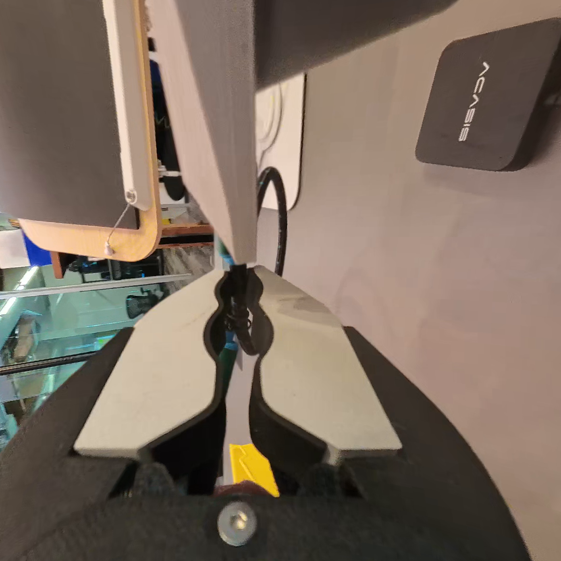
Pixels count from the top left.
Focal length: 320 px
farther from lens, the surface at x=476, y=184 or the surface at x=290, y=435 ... the surface at x=476, y=184
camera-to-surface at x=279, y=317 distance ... 3.8 in
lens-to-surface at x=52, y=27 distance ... 12.3 in
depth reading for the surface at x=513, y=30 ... 6.8 in
